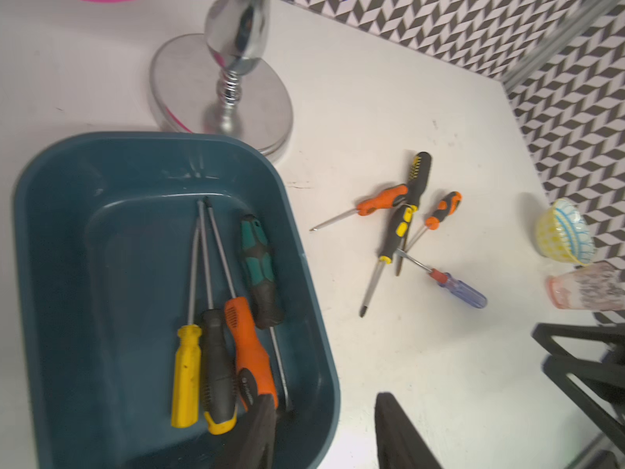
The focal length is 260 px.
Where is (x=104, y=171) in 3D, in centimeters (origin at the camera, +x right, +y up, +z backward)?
(-15.8, 4.4, -20.0)

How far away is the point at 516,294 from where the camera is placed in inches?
16.92

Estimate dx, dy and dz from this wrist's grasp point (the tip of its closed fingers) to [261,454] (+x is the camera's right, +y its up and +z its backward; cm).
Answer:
(-1.5, -0.7, 1.6)

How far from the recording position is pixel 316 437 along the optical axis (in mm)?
182

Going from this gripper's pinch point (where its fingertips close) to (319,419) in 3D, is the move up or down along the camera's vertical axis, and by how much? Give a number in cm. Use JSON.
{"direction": "down", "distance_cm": 7.6}

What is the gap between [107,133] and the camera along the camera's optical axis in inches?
7.10

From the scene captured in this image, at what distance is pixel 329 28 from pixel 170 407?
21.13 inches

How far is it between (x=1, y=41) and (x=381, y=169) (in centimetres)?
41.1

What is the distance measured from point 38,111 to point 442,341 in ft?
1.559

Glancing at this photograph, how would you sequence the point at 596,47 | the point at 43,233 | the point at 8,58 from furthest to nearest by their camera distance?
1. the point at 596,47
2. the point at 8,58
3. the point at 43,233

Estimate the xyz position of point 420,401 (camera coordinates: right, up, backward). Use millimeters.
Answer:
(124, -181, -294)

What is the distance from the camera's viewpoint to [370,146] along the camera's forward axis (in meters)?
0.401

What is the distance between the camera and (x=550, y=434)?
363 millimetres

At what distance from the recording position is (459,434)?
30.1cm

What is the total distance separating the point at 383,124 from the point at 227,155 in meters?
0.294

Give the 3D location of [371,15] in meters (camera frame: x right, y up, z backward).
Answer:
(0.103, 0.355, -0.478)

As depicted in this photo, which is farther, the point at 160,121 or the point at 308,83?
the point at 308,83

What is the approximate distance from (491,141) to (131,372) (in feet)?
2.289

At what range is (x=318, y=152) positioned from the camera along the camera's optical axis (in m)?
0.353

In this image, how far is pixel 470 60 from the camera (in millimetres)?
606

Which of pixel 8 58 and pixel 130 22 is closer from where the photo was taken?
pixel 8 58

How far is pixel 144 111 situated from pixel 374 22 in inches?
16.79

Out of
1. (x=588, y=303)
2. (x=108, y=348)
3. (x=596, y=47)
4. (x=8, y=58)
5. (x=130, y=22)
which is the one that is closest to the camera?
(x=108, y=348)

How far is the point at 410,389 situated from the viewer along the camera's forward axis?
0.965 ft

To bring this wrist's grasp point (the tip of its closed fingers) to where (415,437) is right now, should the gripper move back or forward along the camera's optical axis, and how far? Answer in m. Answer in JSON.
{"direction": "back", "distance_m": 0.025}

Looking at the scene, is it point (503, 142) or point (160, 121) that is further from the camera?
point (503, 142)

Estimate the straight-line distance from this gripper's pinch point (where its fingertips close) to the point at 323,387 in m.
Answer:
0.118
